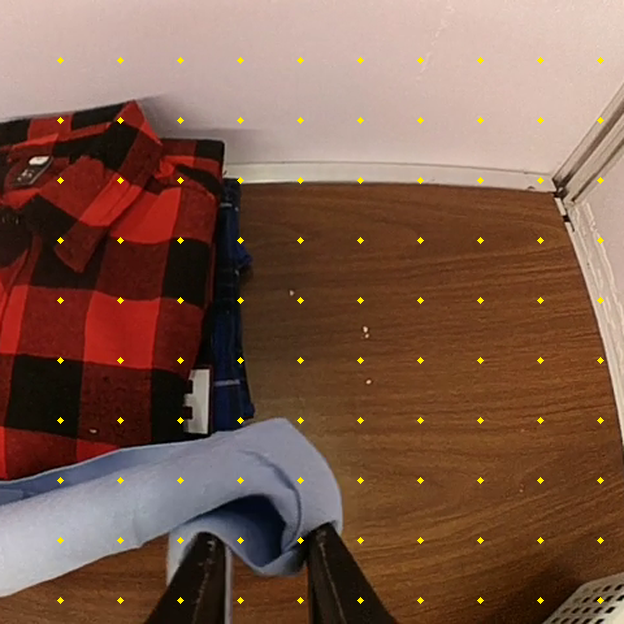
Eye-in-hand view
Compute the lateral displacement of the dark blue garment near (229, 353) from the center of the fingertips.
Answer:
Left: 2.0cm.
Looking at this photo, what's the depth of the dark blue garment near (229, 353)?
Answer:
Roughly 26.1cm.
